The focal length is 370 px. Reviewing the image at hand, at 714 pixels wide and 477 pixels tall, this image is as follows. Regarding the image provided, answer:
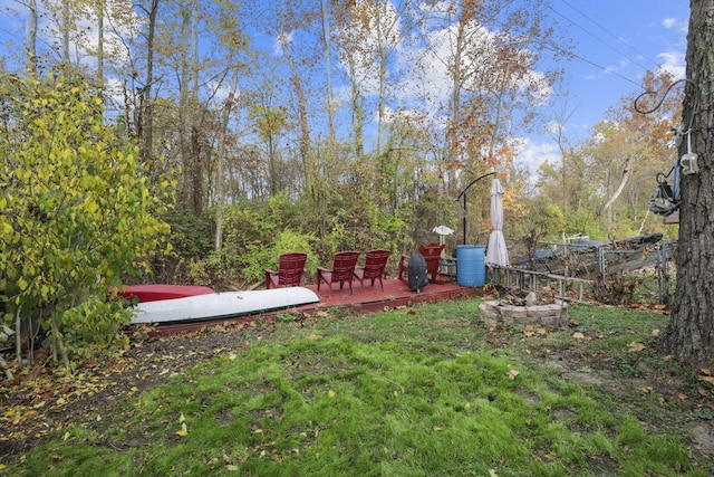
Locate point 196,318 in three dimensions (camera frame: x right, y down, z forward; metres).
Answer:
(-2.31, 1.16, 5.30)

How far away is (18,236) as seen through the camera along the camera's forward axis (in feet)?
10.4

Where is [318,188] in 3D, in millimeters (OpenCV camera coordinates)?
(-1166, -1522, 11125)

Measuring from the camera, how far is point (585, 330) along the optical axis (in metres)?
4.39

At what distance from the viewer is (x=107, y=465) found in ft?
7.38

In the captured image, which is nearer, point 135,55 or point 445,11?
point 135,55

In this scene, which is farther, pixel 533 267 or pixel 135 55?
pixel 135 55

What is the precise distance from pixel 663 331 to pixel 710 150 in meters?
1.81

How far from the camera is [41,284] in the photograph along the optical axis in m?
3.50

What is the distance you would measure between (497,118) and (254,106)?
34.4 feet

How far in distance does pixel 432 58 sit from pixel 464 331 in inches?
537

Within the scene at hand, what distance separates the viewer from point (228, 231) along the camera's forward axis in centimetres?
1048

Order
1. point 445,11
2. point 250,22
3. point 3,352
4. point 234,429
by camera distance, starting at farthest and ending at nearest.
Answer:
point 445,11 → point 250,22 → point 3,352 → point 234,429

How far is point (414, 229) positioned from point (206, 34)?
880 centimetres

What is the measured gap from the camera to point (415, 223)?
493 inches

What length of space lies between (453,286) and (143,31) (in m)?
11.0

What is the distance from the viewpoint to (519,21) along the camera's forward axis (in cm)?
1495

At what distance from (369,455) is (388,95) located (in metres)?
13.3

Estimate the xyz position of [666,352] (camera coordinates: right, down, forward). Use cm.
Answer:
(278, 102, 329)

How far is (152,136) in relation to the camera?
1045cm

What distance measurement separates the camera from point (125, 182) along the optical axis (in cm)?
371

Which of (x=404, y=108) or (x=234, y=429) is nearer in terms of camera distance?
(x=234, y=429)

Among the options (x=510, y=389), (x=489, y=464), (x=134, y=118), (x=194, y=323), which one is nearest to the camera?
(x=489, y=464)
